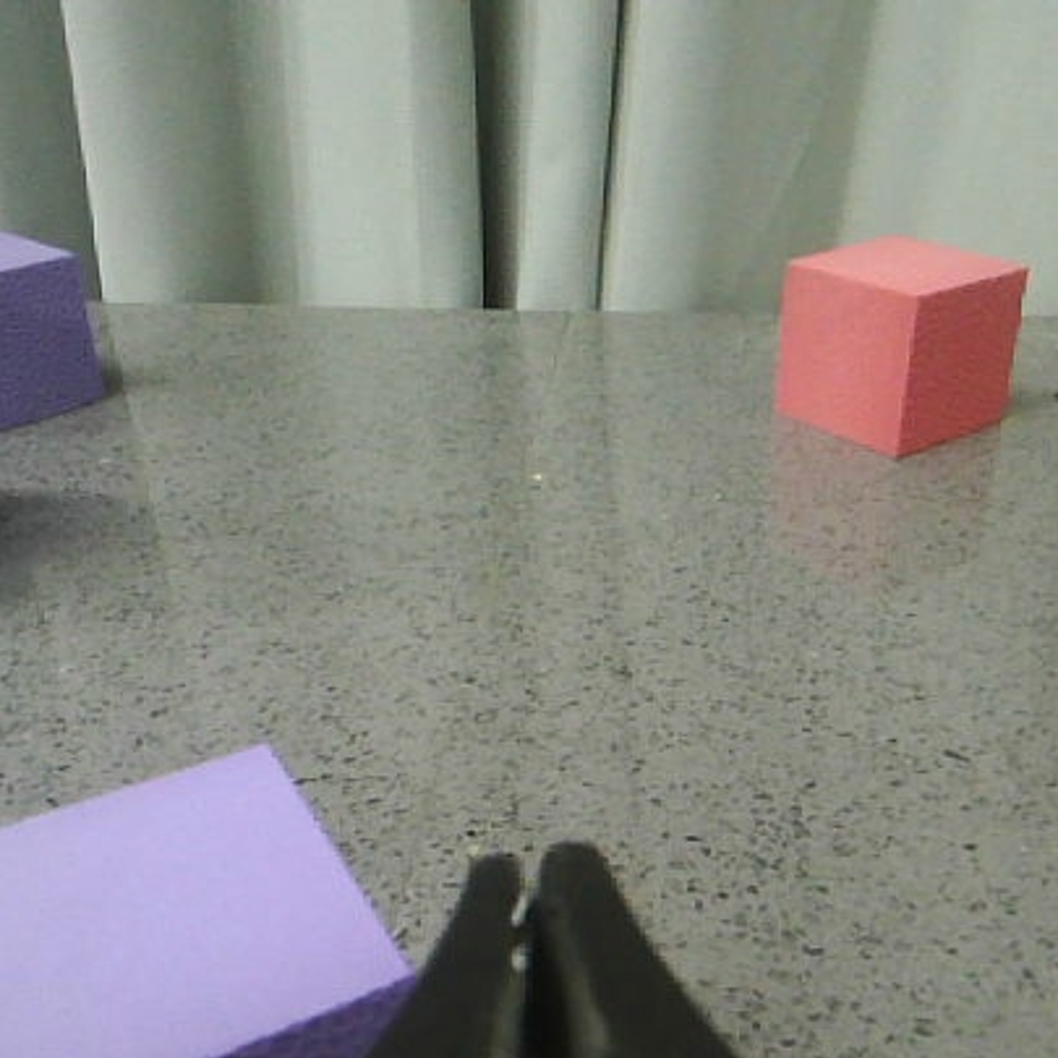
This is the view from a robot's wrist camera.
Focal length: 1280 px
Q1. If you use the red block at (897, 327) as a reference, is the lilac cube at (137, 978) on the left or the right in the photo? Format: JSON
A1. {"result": "left"}

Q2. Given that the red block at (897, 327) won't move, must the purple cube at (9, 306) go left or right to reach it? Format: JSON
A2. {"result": "right"}

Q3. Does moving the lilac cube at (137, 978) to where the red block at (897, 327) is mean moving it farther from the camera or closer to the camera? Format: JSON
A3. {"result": "farther"}

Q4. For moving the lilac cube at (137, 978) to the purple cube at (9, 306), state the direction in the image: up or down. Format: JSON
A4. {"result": "up"}

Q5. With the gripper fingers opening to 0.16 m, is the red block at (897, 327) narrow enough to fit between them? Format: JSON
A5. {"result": true}

